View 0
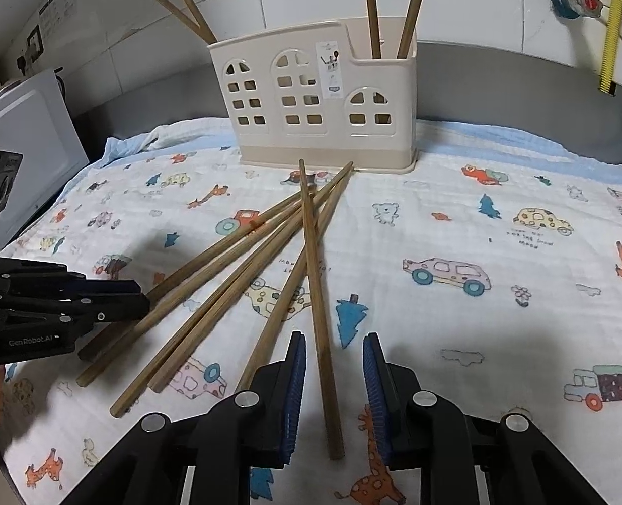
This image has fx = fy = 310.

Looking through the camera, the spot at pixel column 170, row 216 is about 284 mm away.
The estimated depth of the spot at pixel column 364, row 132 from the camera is 258 mm.
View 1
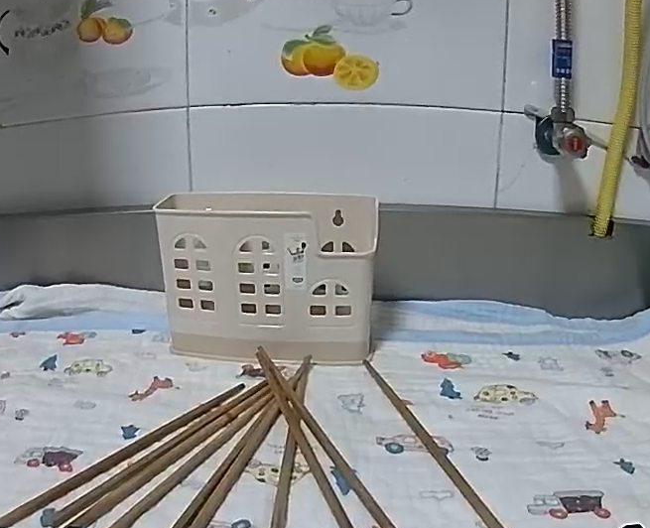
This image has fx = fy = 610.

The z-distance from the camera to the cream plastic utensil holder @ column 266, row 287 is 534 mm.
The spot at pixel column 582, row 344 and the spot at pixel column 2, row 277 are 670 mm apart.
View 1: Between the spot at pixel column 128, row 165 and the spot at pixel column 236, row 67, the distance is 162 mm.
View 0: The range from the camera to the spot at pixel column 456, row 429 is 63 mm.
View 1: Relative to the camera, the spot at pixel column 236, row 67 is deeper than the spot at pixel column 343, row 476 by 225 mm.
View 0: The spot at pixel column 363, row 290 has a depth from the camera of 180 mm.
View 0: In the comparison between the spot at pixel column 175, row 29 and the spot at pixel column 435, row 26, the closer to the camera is the spot at pixel column 435, row 26.
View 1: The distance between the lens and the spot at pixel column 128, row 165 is 659 mm.
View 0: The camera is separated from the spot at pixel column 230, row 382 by 149 mm.
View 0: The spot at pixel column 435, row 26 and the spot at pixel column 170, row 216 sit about 369 mm from each other.
